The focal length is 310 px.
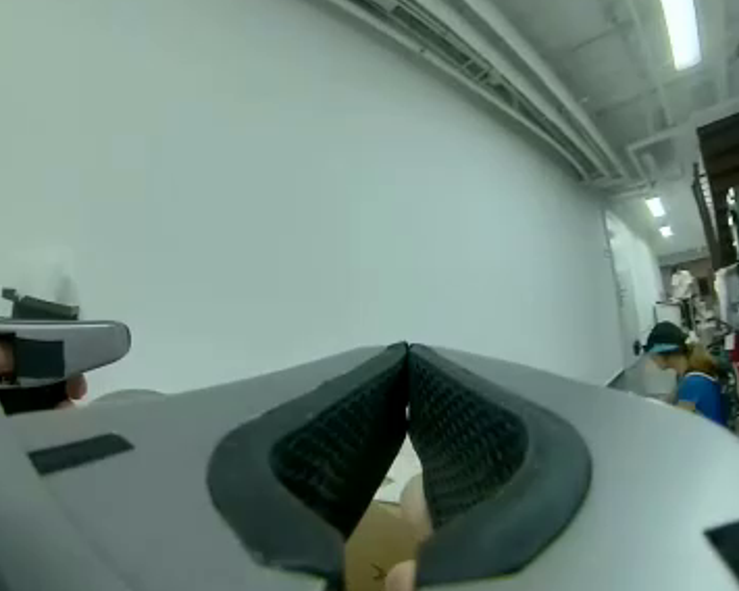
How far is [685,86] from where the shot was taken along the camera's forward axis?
4.378 feet

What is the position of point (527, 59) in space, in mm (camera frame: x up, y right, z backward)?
(1243, 861, -1234)

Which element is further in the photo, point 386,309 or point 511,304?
point 511,304

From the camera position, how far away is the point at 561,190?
2359 millimetres

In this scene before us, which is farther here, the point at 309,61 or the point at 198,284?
the point at 309,61

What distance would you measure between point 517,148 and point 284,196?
72.46 inches

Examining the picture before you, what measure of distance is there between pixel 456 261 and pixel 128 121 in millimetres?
1342

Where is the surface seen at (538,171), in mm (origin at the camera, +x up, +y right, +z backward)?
(917, 1332, -2107)

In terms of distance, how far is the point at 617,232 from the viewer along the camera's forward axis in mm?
3151

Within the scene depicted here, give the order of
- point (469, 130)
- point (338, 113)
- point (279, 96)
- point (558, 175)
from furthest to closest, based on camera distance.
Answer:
point (558, 175) > point (469, 130) > point (338, 113) > point (279, 96)

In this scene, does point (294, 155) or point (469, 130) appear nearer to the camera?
point (294, 155)

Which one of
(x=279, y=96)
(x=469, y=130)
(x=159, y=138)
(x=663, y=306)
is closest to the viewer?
(x=159, y=138)

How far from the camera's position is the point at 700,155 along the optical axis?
198.5 centimetres

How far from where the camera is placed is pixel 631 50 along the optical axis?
4.061 ft

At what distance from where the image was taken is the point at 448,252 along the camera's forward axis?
1385 mm

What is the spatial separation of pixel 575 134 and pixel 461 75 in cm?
125.8

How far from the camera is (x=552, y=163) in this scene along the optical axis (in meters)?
2.340

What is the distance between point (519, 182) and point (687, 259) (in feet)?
11.503

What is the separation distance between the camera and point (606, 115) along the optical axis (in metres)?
1.953

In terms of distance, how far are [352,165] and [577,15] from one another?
66.73 inches

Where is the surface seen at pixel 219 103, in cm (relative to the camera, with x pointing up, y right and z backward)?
(56.6, -49.5, -82.3)

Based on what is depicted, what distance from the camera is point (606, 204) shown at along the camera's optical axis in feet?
10.084

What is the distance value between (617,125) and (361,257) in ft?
9.148
